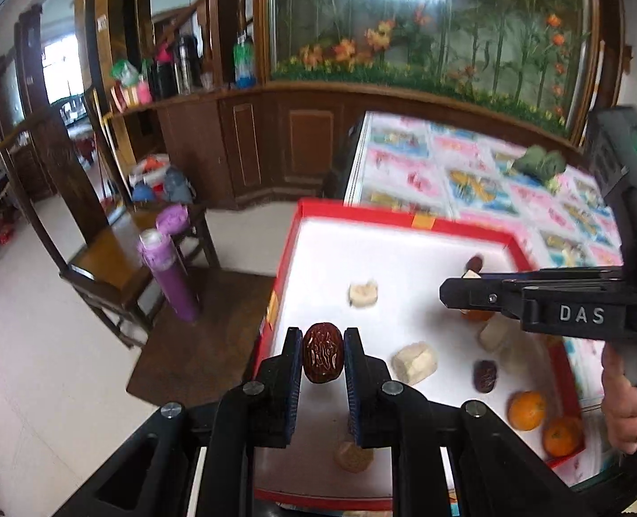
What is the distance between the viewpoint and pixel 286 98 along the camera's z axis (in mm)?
1224

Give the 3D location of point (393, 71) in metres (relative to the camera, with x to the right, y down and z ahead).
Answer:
(0.369, -0.936, 1.101)

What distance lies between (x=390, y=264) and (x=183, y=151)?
5.005 feet

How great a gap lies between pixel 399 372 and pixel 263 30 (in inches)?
58.28

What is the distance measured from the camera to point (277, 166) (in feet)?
5.023

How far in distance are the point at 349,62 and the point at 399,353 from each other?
1367mm

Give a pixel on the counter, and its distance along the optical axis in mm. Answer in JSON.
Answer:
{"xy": [482, 185], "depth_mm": 414}

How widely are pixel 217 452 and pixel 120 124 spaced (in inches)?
80.17

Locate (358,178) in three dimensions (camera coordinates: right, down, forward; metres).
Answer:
(0.057, -0.113, 0.378)

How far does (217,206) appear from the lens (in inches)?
63.12

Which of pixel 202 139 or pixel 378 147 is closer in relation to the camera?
pixel 378 147

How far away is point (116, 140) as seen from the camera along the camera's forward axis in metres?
1.390

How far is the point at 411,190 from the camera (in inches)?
15.03

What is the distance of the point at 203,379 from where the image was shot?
441 millimetres

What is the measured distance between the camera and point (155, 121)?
151.1 centimetres

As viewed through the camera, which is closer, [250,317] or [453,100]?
[250,317]

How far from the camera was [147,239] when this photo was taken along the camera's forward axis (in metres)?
0.400

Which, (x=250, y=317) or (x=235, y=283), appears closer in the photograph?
(x=250, y=317)
